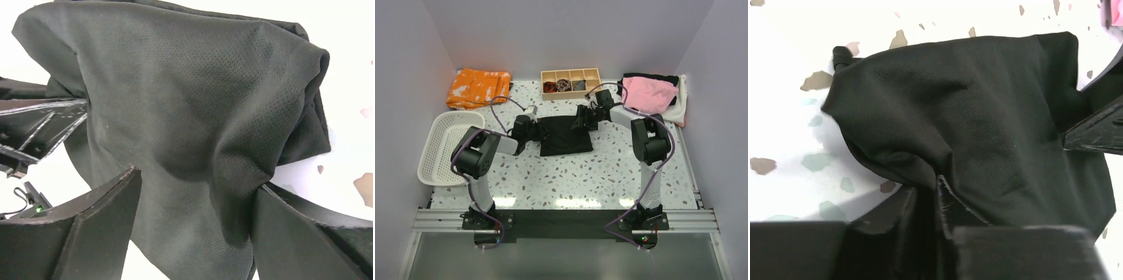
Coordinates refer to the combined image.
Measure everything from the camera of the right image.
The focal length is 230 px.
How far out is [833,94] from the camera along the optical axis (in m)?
0.126

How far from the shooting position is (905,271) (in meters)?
0.080

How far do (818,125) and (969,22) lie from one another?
0.148 metres

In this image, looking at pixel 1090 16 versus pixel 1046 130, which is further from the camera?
pixel 1090 16

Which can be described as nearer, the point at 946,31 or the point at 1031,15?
the point at 946,31

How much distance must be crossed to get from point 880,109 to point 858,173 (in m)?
0.041

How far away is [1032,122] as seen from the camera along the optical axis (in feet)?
0.684

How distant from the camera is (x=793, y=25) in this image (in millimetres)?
124

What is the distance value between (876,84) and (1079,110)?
199mm

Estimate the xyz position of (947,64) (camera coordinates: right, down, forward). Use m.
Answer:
(0.005, -0.052, 0.153)

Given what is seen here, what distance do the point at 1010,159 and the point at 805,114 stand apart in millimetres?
142

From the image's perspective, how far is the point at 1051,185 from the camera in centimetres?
21.1

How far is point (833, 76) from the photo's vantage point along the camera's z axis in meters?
0.132

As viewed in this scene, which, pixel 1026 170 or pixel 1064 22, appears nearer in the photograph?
pixel 1026 170

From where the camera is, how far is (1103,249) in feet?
0.910

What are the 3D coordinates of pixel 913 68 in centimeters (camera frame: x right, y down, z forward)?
(-1.7, -4.6, 14.1)

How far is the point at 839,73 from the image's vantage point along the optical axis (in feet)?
0.412

